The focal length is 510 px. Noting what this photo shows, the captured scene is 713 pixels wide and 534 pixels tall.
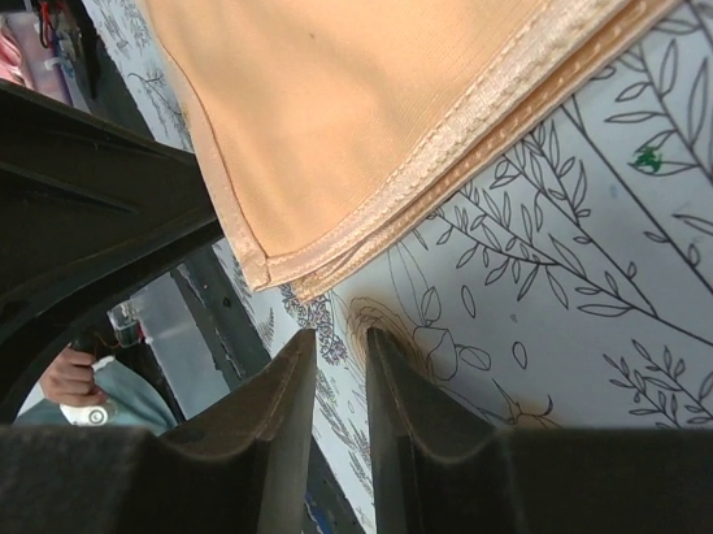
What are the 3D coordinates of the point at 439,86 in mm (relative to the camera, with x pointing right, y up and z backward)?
(14, 31, -89)

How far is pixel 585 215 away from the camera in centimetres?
8.1

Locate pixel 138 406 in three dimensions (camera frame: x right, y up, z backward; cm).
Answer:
(-41.1, -26.2, -94.3)

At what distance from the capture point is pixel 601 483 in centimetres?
3.1

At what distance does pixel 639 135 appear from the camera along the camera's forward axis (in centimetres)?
6.9

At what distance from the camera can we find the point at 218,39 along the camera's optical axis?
0.148 meters

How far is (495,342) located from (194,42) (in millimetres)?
130

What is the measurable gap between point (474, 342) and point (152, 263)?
0.404 feet

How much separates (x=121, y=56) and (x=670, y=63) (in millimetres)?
273

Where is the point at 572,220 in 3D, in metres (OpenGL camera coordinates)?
(0.035, 0.008, -0.083)

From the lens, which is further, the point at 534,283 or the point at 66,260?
the point at 66,260

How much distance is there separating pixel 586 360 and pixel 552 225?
0.084 feet

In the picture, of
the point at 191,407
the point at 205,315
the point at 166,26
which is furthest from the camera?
the point at 191,407

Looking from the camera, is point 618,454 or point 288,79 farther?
point 288,79

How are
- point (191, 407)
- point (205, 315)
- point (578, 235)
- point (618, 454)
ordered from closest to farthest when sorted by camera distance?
point (618, 454), point (578, 235), point (205, 315), point (191, 407)

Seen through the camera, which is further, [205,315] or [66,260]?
[205,315]

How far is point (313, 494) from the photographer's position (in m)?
0.287

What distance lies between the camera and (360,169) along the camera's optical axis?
11.7 centimetres

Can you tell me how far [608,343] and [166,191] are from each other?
13.5cm

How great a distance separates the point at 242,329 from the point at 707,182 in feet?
0.799

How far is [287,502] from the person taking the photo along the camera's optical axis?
0.228 feet

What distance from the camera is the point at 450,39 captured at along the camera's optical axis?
8.4 cm

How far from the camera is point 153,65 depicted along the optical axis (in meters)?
0.226
